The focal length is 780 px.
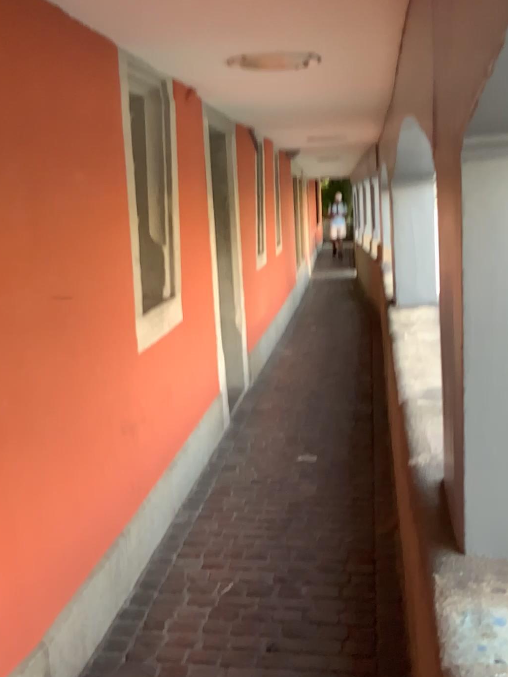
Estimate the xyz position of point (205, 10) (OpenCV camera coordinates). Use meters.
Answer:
(-0.15, -0.99, 2.43)

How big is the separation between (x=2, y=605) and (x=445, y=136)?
4.98 ft

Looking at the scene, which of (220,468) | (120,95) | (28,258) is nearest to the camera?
(28,258)

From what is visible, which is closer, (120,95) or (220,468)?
(120,95)

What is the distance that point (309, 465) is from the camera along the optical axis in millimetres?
4105

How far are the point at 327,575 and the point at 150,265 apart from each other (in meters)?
1.51

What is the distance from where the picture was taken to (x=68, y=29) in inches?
95.9

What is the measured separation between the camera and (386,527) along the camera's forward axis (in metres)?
3.23

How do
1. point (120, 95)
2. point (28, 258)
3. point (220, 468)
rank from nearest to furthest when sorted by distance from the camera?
point (28, 258), point (120, 95), point (220, 468)

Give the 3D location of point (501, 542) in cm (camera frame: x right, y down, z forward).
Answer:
(52, 43, 164)

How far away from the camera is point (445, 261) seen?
165cm

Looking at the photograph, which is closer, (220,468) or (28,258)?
(28,258)

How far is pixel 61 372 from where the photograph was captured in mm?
2325

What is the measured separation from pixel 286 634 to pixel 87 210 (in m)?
1.52

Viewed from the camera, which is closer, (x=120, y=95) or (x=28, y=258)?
(x=28, y=258)

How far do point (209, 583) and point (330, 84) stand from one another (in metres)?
2.61

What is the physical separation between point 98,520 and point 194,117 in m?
2.46

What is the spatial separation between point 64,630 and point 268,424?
108 inches

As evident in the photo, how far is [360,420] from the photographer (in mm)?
4876

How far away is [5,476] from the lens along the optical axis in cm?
196

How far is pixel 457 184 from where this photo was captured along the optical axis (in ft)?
5.10

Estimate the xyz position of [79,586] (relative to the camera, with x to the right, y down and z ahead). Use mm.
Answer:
(-540, 771, 2379)

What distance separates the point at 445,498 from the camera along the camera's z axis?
190 cm
